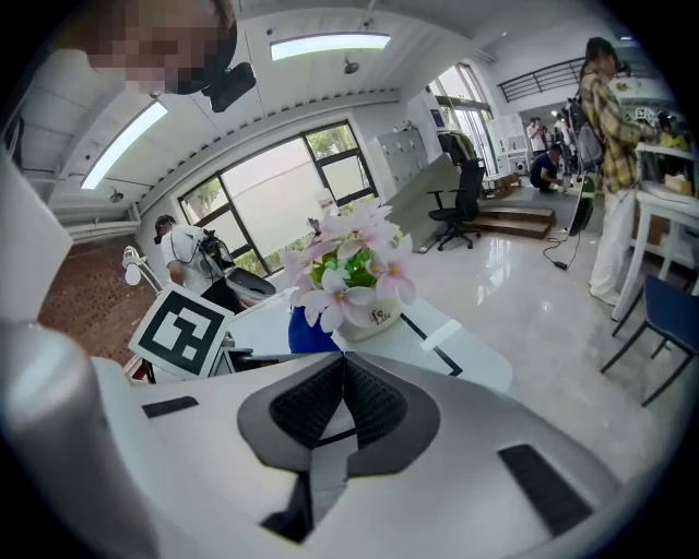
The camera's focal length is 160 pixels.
The distance between the lens and the point at <295, 355> is 16cm.
As far as I can tell, the point at <500, 229> is 179cm from the camera.
The distance from the camera to the point at <404, 418> is 5cm.
The distance from the camera to the point at <283, 134> comes out to 220cm.
The distance from the camera to the point at <298, 233> comes out to 289cm.
